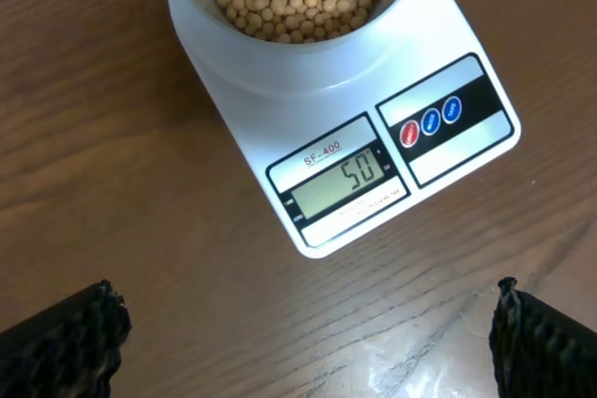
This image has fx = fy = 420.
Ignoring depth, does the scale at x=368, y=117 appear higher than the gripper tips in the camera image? Yes.
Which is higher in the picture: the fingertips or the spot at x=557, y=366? In the picture, the fingertips appear higher than the spot at x=557, y=366.
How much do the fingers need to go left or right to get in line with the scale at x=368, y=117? Around 0.032 metres right.
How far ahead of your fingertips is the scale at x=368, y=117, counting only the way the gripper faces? Still 0.160 metres.
